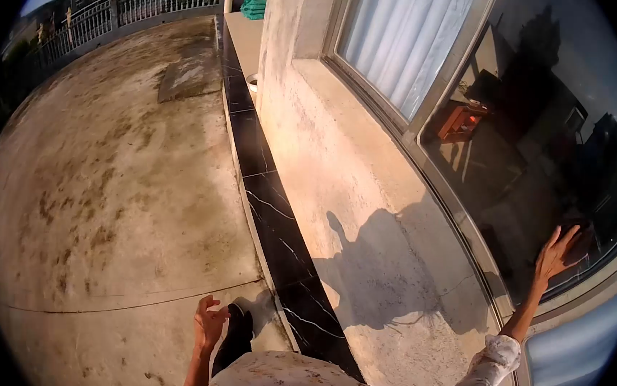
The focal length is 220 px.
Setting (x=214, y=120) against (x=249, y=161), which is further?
(x=214, y=120)

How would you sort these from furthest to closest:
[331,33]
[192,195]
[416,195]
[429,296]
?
[192,195], [331,33], [416,195], [429,296]

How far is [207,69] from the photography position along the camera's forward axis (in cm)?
250.3

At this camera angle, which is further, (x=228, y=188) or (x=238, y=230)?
(x=228, y=188)

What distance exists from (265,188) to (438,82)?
125.0 centimetres

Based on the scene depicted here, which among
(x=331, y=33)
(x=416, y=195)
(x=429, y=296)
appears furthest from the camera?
(x=331, y=33)

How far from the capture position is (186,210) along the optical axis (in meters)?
1.496

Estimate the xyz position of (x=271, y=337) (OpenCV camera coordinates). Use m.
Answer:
(-0.225, 0.863, 1.112)

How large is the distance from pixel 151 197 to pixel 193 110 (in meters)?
1.164

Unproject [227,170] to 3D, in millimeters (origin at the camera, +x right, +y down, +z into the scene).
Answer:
(-667, -182, 1756)

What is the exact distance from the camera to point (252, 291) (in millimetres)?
1273

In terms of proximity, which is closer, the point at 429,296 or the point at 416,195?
the point at 429,296

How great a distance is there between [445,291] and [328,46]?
1.128 m

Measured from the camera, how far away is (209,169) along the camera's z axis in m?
1.767

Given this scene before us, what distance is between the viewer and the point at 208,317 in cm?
37.7

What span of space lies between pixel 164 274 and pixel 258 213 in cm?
79.2

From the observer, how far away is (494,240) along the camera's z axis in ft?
4.035

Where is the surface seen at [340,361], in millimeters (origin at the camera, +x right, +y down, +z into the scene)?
(172, 939, 973)

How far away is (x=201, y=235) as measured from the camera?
1408 millimetres

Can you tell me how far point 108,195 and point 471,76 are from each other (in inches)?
164.53

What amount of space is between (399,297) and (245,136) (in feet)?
5.695

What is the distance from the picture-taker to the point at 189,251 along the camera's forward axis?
4.385ft

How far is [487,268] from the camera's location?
427mm
